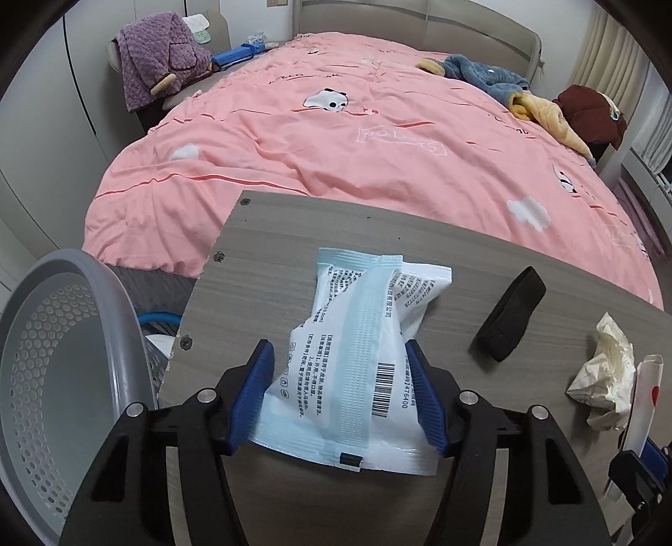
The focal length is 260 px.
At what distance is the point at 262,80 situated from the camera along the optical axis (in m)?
0.519

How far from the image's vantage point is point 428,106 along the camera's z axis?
433mm

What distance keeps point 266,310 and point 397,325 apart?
72 millimetres

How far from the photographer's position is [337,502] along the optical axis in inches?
3.60

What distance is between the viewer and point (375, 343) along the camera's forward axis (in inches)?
3.70

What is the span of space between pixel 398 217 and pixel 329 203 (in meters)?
0.049

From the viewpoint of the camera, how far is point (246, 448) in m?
0.102

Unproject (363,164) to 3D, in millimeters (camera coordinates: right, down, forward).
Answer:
(36, -166, 322)

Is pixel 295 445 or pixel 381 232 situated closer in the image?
pixel 295 445

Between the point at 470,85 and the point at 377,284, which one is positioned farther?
the point at 470,85

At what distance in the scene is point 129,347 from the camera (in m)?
0.101

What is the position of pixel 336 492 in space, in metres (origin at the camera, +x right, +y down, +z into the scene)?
(0.000, 0.098, 0.094)

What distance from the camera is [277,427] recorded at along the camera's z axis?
85 mm

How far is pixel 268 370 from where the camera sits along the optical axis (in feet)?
0.331

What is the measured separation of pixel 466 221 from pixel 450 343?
22.5 cm

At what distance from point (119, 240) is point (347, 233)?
1.345 ft

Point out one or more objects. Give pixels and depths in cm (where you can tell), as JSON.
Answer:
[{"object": "grey basket", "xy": [54, 356]}, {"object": "plastic packet", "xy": [360, 356], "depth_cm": 9.2}, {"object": "desk", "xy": [269, 252], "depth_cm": 15.3}]

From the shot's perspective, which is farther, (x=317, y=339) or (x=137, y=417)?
(x=317, y=339)
